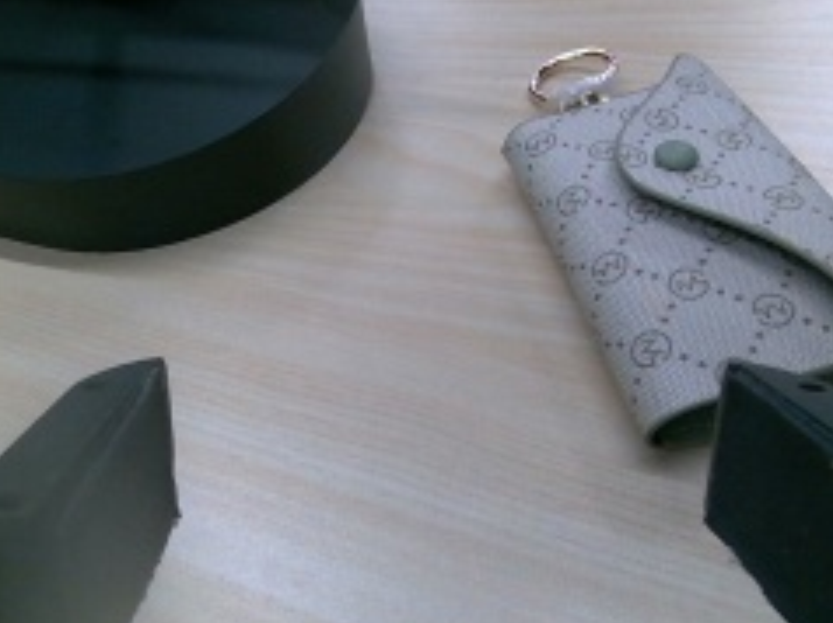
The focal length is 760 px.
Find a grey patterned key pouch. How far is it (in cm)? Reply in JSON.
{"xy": [722, 264], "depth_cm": 16.9}
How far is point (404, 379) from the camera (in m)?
0.191
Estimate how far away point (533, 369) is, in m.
0.187
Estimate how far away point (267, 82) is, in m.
0.276
